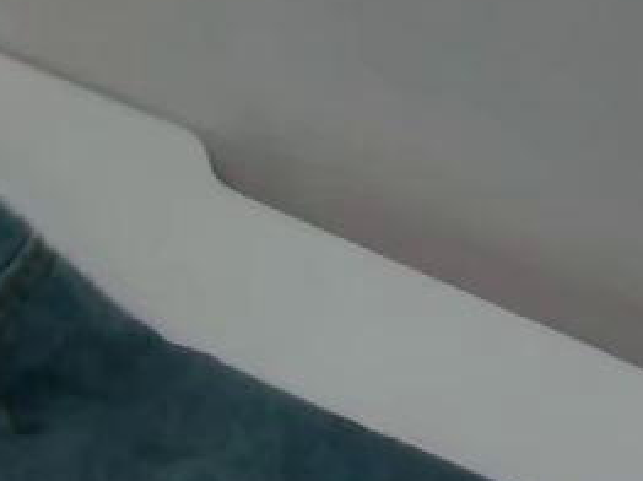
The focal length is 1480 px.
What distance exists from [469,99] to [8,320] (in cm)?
15.8

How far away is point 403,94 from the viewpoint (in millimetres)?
506

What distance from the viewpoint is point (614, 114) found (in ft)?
1.45

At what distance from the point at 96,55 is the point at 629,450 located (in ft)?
1.03

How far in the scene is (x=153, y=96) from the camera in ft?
2.02

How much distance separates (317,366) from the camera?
0.46 m

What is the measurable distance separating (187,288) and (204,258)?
2.1cm

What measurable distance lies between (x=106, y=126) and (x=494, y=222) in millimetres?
194

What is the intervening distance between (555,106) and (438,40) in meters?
0.05

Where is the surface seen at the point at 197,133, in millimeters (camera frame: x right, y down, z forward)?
(-50, -43, 604)

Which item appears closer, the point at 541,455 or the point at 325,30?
the point at 541,455

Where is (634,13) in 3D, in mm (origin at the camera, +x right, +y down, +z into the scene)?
(90, -65, 419)

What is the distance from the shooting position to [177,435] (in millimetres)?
424

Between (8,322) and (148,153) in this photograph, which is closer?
(8,322)

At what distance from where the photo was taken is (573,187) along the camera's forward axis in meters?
0.47

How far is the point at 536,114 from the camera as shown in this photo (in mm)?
465

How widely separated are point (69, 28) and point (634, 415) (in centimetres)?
32.1

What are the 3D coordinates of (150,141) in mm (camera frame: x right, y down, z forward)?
(-68, -40, 604)

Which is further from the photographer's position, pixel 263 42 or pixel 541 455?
pixel 263 42

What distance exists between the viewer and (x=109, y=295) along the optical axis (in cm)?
50.1

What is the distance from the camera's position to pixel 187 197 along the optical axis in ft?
1.83
